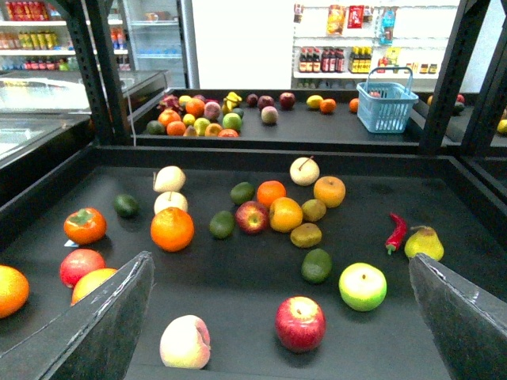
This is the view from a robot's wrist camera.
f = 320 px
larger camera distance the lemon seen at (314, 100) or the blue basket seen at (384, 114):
The lemon
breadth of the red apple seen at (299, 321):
81 mm
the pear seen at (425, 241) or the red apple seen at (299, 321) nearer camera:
The red apple
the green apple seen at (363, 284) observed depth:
559 mm
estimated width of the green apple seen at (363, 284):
83 mm
